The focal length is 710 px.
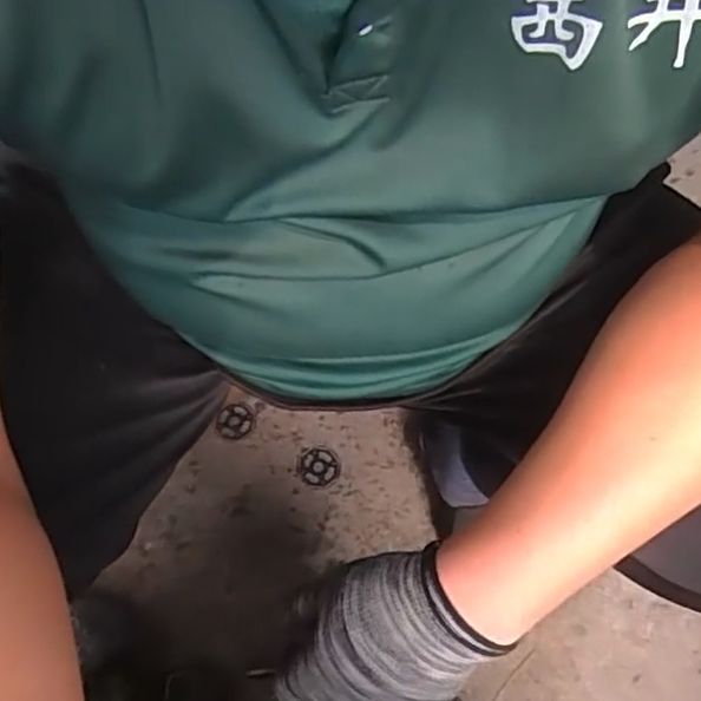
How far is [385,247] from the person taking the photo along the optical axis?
347 mm

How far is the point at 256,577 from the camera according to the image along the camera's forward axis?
2.630ft

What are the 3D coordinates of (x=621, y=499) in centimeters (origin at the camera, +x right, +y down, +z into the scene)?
(13.2, 7.3, 34.5)

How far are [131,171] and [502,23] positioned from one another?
0.533 ft

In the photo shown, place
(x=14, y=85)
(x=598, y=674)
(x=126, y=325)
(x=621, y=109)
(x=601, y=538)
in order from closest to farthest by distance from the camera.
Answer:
(x=14, y=85)
(x=621, y=109)
(x=601, y=538)
(x=126, y=325)
(x=598, y=674)

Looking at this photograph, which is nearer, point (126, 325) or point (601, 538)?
point (601, 538)

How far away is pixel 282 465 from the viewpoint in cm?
83.0

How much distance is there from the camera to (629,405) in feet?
1.14

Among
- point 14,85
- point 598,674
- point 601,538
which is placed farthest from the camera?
point 598,674

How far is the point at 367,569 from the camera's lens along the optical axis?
0.40 metres

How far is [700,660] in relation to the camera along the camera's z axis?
749 mm

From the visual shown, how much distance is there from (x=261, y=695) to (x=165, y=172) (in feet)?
2.01

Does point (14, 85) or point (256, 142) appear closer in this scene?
point (14, 85)

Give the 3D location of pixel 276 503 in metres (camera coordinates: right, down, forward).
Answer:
(-0.086, 0.178, 0.823)

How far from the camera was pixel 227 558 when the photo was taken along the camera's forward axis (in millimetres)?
796

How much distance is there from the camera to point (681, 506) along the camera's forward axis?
0.35 meters

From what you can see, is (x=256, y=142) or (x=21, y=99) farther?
(x=256, y=142)

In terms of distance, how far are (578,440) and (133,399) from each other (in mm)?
268

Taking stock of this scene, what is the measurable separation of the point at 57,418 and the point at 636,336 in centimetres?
31.6

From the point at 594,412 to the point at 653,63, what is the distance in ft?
0.55

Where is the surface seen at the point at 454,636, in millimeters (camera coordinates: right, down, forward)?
(53, 144, 356)

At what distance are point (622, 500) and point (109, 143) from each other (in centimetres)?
28.5

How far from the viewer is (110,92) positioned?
26.1 centimetres
